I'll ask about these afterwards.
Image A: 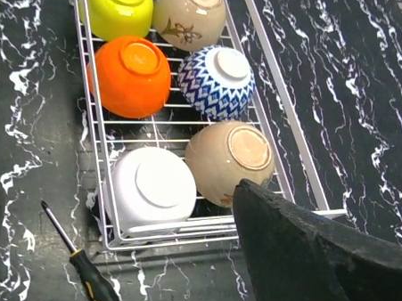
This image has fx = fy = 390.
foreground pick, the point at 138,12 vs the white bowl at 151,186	The white bowl at 151,186.
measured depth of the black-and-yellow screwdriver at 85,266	42 cm.
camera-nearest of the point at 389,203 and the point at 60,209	The point at 60,209.
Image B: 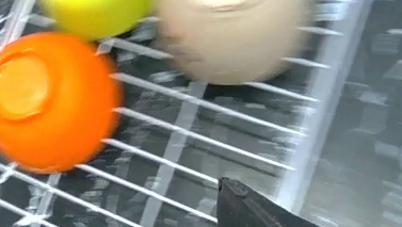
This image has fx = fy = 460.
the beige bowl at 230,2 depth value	30 cm.
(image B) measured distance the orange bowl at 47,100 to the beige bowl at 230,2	14 cm.
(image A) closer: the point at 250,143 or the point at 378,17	The point at 250,143.
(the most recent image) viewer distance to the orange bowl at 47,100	31 cm.
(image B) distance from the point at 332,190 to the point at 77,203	21 cm.
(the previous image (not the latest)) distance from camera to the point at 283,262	11 cm.
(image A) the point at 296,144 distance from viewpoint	62 cm.
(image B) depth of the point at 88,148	34 cm.
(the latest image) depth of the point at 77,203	39 cm.
